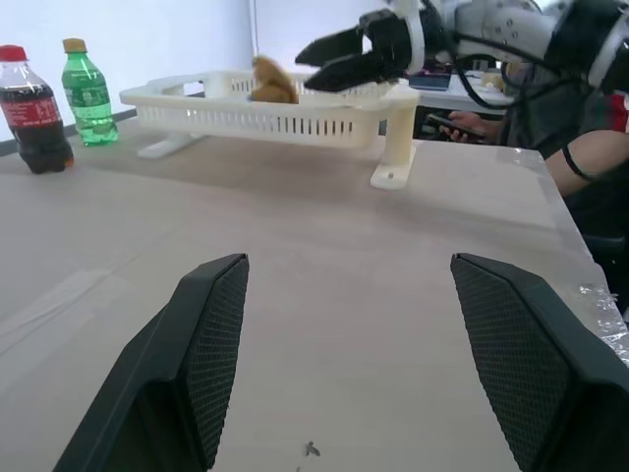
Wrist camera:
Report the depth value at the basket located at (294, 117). 42.6cm.
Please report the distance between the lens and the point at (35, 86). 46.9cm.
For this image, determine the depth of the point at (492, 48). 34.1cm.
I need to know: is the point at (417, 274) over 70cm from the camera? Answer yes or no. No.
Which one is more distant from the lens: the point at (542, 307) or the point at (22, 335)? The point at (22, 335).
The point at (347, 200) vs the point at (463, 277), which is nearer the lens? The point at (463, 277).
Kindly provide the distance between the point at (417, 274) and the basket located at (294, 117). 22.7cm.
